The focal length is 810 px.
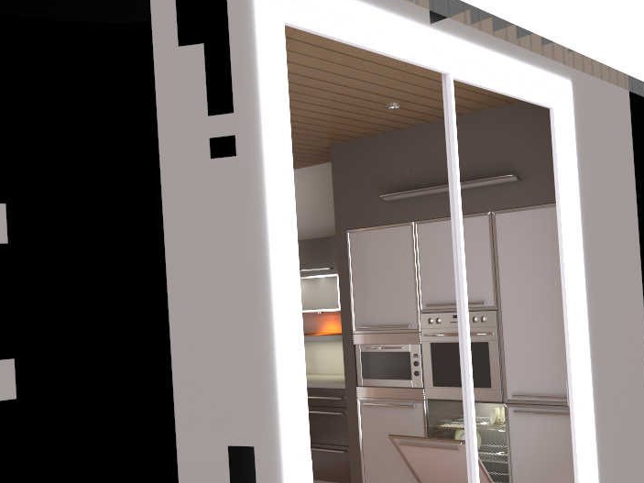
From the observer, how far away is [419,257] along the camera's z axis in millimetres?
5596

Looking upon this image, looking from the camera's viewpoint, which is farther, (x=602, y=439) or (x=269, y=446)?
(x=602, y=439)

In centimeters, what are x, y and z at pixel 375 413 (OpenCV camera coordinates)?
(38, 125, 582)

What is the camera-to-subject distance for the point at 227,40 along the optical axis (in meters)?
2.48

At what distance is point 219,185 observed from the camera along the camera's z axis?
7.86 feet

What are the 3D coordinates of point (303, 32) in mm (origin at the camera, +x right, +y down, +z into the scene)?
(-79, -893, 3533)

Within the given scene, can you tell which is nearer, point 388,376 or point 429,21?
point 429,21

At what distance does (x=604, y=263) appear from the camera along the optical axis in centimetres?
451

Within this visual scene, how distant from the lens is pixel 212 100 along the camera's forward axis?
2.41 metres

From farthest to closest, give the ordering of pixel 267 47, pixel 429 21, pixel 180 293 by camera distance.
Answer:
pixel 429 21
pixel 267 47
pixel 180 293

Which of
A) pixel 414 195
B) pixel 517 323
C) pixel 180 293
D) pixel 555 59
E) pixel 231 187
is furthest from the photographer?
pixel 414 195

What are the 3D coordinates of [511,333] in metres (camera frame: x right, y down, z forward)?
(1.20, 0.58, 5.13)

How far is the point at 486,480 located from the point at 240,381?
10.1ft

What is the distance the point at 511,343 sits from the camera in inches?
202

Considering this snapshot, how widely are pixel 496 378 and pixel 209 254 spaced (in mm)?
3295

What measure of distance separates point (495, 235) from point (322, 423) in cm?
206

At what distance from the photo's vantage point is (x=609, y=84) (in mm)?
4783

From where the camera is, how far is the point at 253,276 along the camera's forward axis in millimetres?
2464

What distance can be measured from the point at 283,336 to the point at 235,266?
0.29m

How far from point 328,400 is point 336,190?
5.25ft

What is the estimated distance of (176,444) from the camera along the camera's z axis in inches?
85.9

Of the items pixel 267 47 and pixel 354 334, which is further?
pixel 354 334

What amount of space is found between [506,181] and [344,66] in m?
1.53
